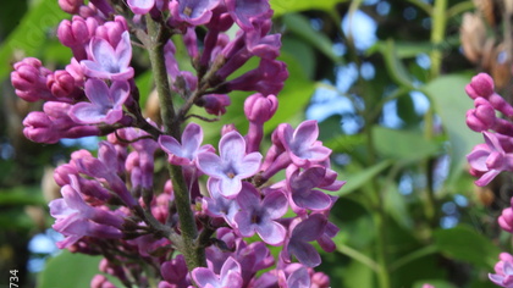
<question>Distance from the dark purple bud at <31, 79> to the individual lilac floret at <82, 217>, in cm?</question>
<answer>3.6 cm</answer>
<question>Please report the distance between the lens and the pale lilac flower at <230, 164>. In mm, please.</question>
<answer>297 mm</answer>
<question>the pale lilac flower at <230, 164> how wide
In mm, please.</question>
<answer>13 mm</answer>
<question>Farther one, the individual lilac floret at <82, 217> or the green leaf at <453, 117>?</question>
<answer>the green leaf</answer>
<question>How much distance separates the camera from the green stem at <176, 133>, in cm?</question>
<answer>31.2 cm</answer>
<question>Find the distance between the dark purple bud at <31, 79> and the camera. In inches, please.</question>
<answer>12.2 in</answer>
